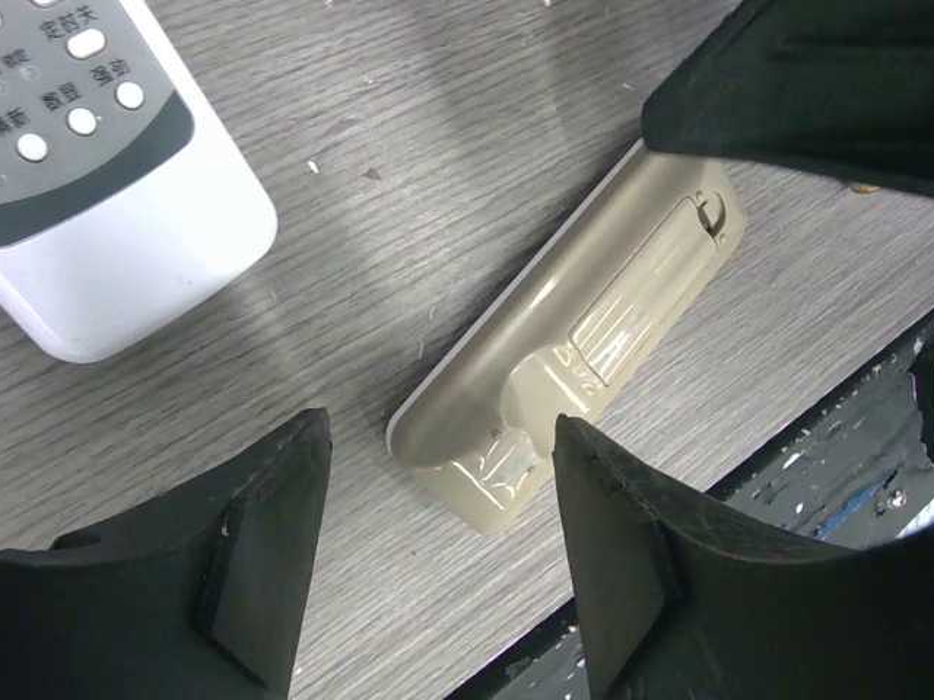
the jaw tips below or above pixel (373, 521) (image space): above
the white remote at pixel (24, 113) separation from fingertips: 0.10 m
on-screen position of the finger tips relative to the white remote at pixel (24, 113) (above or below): below
